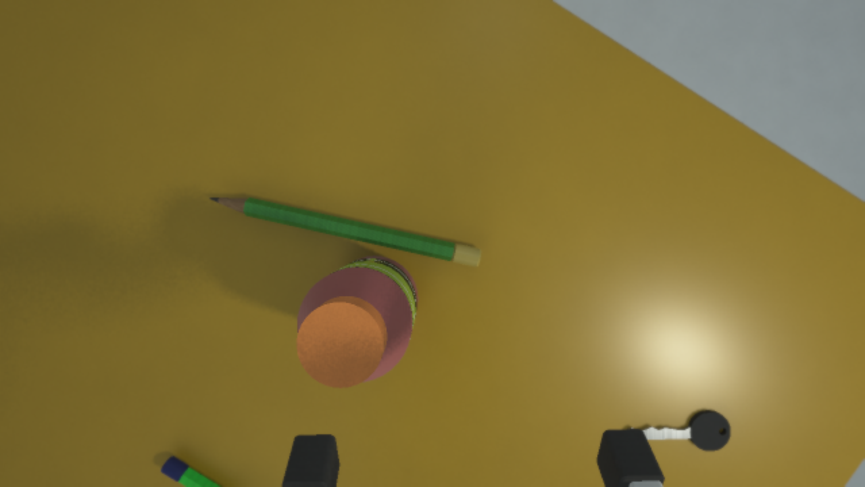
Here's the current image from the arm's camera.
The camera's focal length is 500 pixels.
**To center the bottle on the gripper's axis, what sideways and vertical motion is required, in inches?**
left by 1.4, then up by 0.3

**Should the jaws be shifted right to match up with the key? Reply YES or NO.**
YES

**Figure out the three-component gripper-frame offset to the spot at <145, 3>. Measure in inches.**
left by 6.2, then up by 3.7, then forward by 7.8

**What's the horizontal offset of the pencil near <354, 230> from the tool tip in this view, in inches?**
left by 1.9

